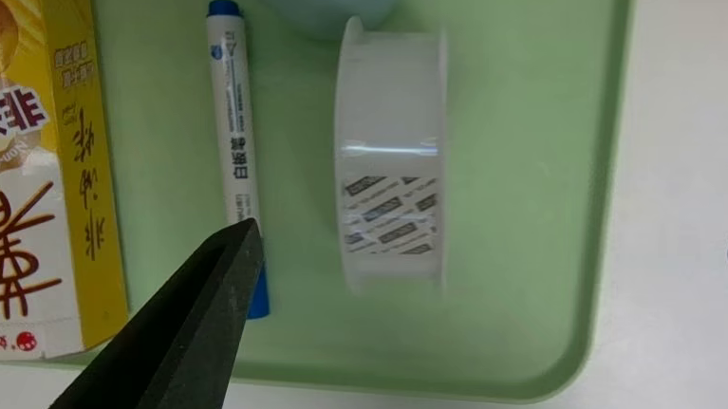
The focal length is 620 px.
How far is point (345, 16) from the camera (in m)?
0.244
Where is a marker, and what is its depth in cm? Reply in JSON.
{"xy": [227, 27], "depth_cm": 27.0}
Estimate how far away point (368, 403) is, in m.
0.315
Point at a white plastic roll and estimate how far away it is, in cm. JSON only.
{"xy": [391, 63], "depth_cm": 20.6}
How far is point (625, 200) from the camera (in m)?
0.302
